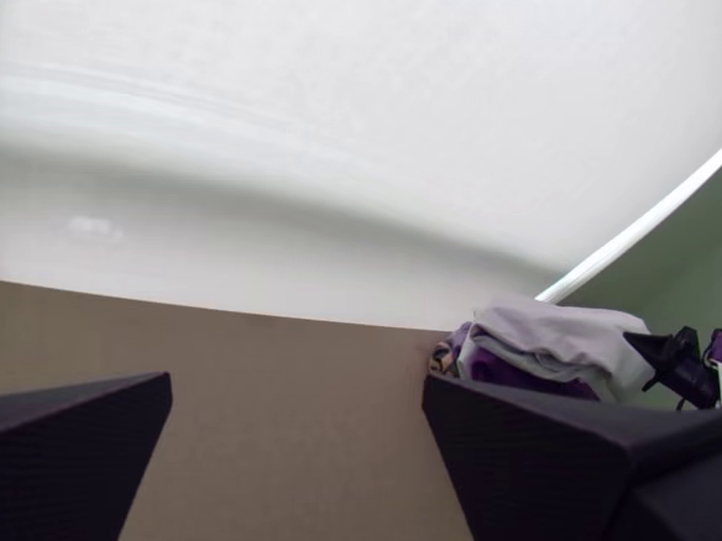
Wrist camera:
Operator: Out of point (581, 84) and point (485, 290), which is closer in?
Robot: Point (581, 84)
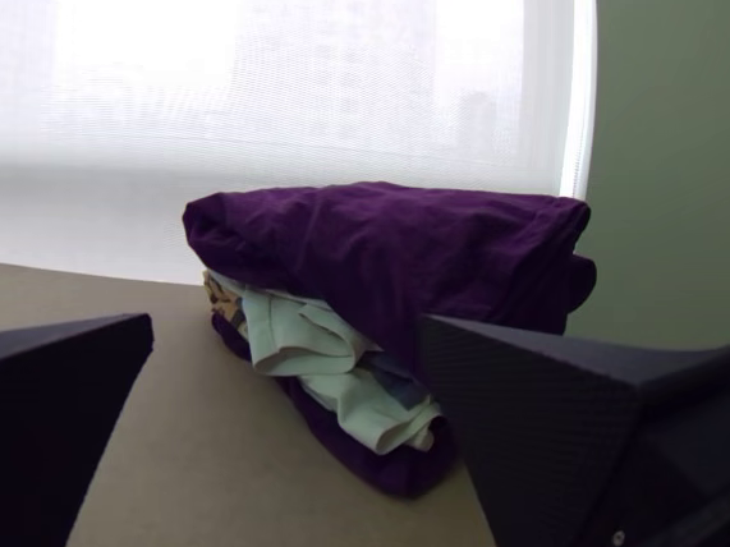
Operator: Out of point (271, 45) and point (408, 147), which is closer in?
Robot: Point (271, 45)
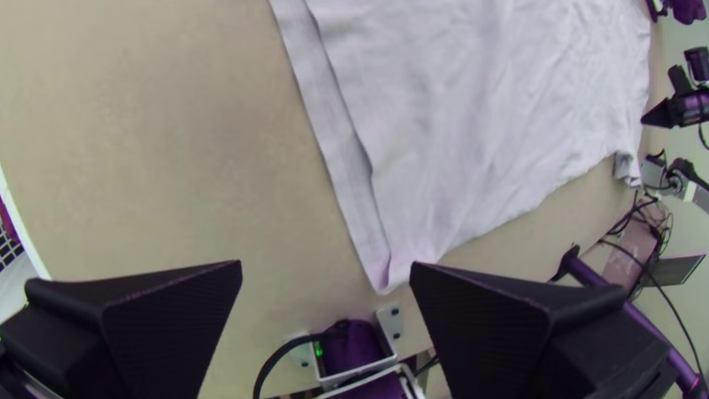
Operator: Out of point (144, 8) and point (479, 90), which is closer in?
Robot: Point (144, 8)
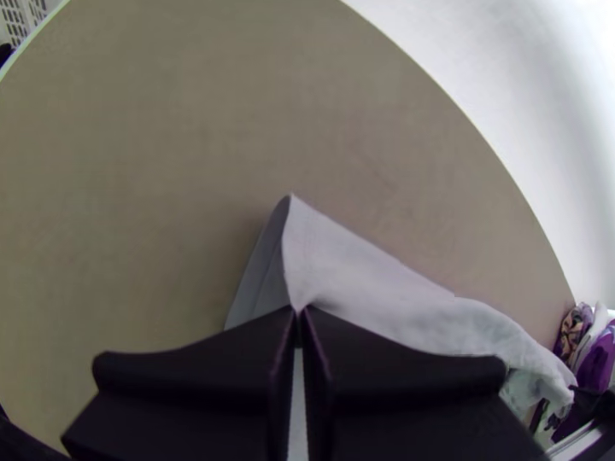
Operator: Out of point (247, 46) and point (348, 336), which is closer in?
Robot: Point (348, 336)
